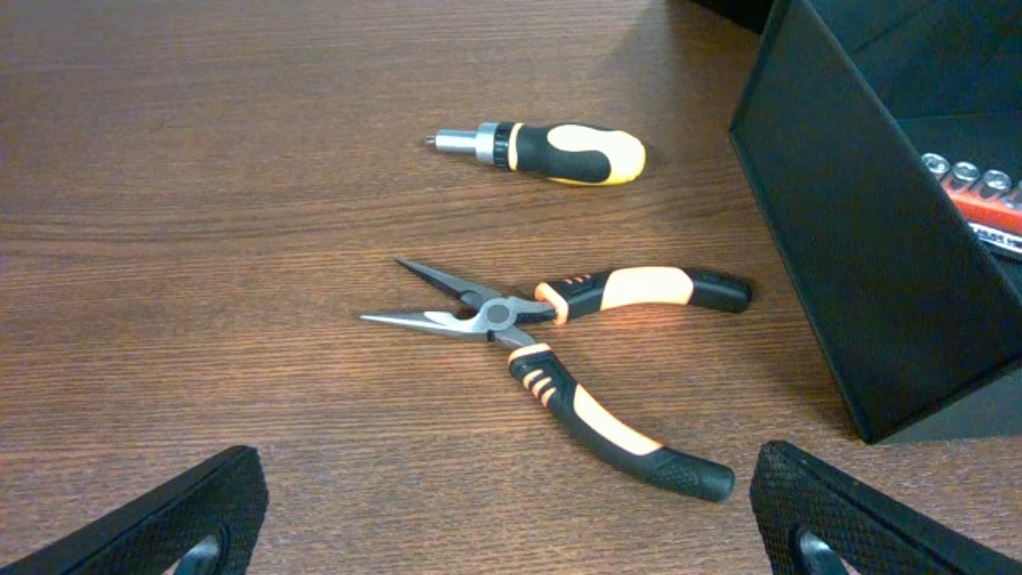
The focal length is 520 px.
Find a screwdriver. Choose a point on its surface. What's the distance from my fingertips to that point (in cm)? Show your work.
Where the fingertips would meet: pixel (507, 472), depth ≈ 9.5 cm
Screwdriver: pixel (583, 154), depth ≈ 25.1 cm
Ahead = object depth - fingertip depth = 25.1 - 9.5 = 15.6 cm
Right of the fingertips ≈ 3.5 cm
Down from the fingertips ≈ -9.9 cm
Straight-line distance = √(ahead² + right² + down²) = √(15.6² + 3.5² + (-9.9)²) = 18.8 cm
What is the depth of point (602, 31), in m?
0.356
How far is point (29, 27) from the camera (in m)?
0.379
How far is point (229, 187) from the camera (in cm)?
28.3
